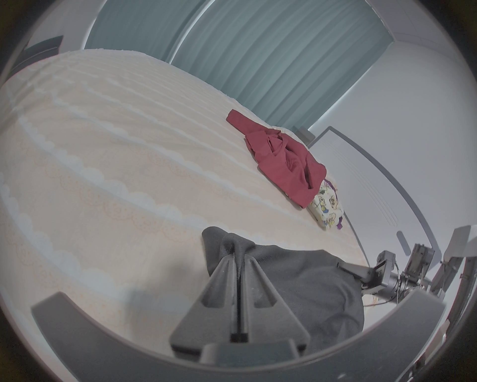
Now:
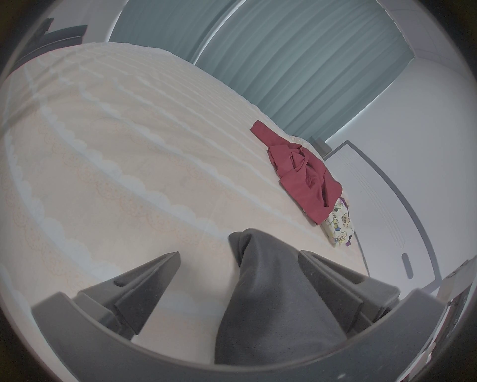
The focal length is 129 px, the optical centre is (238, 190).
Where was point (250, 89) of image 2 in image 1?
[228, 83]
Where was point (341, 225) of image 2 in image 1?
[329, 207]
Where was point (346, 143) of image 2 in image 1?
[329, 129]
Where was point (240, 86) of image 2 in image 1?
[218, 81]
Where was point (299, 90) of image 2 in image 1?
[278, 80]
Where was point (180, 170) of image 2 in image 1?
[142, 158]
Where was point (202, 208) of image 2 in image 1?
[163, 194]
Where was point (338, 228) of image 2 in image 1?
[326, 210]
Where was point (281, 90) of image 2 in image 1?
[260, 81]
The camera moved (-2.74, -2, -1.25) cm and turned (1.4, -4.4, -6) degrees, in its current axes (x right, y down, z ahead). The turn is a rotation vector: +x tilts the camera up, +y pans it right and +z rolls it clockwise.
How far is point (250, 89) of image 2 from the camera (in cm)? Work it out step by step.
Same point in image 1: (228, 83)
Lens distortion: too large to triangulate
Estimated depth ≈ 115.4 cm
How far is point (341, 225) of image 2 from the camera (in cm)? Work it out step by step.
Same point in image 1: (329, 207)
Lens distortion: too large to triangulate
Estimated depth ≈ 32.2 cm
